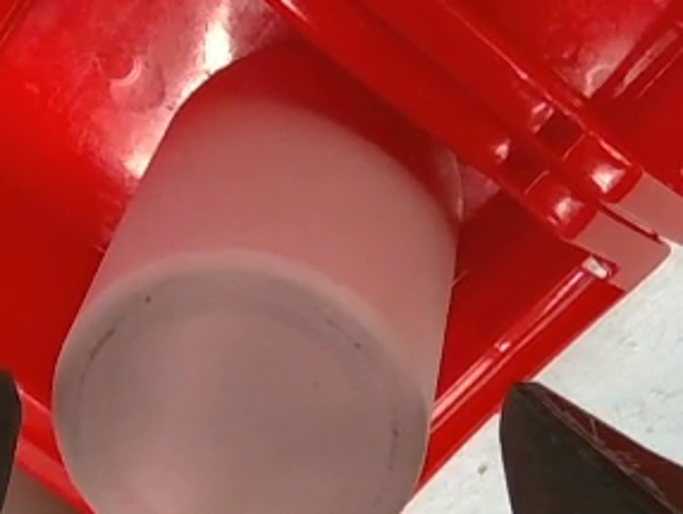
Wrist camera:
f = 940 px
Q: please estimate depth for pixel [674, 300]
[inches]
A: Depth: 10.8 inches.
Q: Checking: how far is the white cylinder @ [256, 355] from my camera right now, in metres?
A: About 0.143 metres from the camera.
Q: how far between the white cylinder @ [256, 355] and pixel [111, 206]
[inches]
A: approx 5.5 inches
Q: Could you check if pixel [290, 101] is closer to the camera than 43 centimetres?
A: Yes
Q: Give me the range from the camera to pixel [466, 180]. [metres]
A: I'd say 0.261 metres.
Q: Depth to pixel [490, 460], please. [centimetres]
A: It's roughly 29.7 centimetres from the lens.
